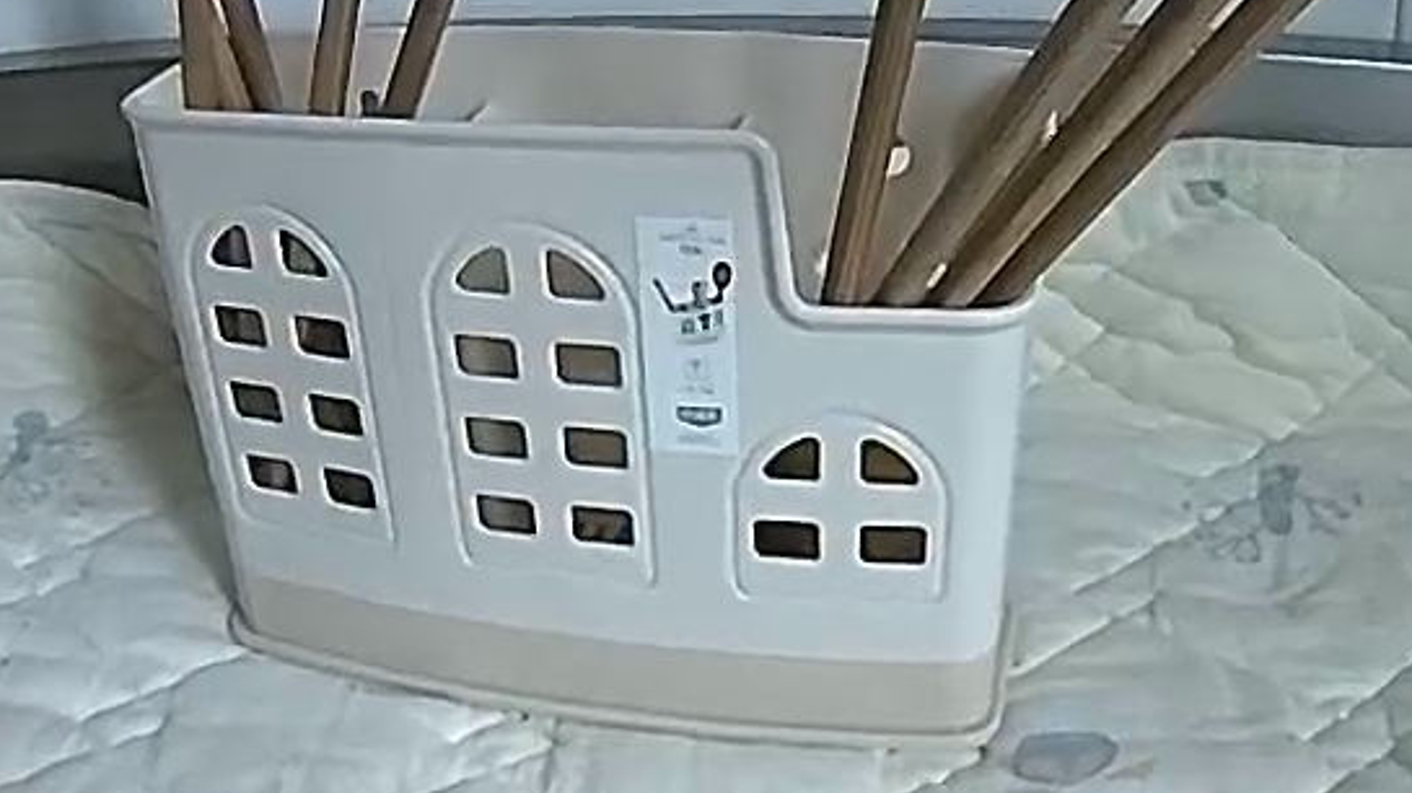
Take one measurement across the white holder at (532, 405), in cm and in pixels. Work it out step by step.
True span ~ 15.6 cm
Edges: (566, 711), (583, 30)
Apparent span = sqrt((583 - 566)**2 + (711 - 30)**2) = 681 px
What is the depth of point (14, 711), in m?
0.368
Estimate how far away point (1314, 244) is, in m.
0.447
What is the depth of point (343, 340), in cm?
33.6
